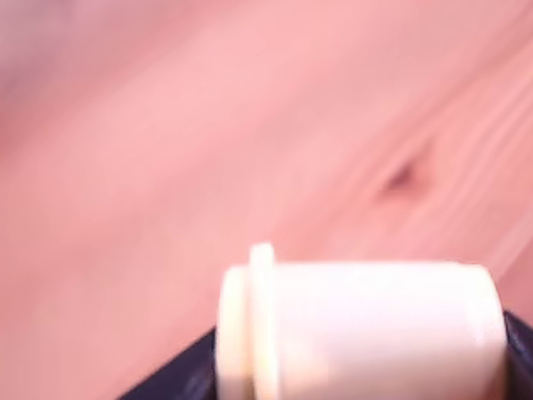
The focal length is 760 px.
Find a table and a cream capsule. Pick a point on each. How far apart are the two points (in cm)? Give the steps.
Table: pixel (498, 12), depth: about 30.2 cm
Cream capsule: pixel (359, 358), depth: about 10.5 cm
Difference in the image plane: about 10.7 cm
Depth difference = 30.2 - 10.5 = 19.7 cm
Straight-line distance = sqrt(difference in the image plane^2 + depth difference^2) = sqrt(10.7^2 + 19.7^2) = 22.4 cm
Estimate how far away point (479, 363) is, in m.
0.109
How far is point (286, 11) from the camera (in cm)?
29.6
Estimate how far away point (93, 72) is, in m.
0.269
